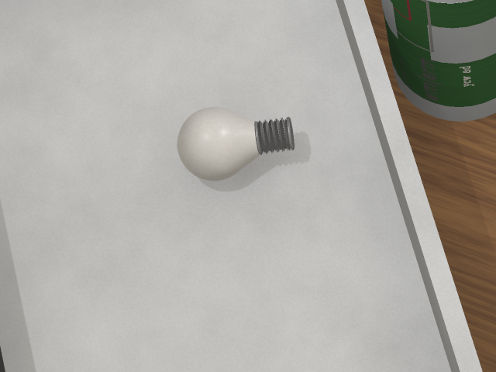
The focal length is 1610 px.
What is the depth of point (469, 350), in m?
0.54
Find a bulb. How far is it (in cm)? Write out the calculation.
Position in the image: (228, 142)
Opposite edges: (177, 144), (294, 144)
Size in the image = 294 − 177 = 117 px
Real size ≈ 4.6 cm
Distance = focal length × real size / size in the image = 1610 × 4.6 / 117 = 63.3 cm
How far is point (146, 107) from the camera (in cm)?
67.1
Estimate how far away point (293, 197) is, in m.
0.65
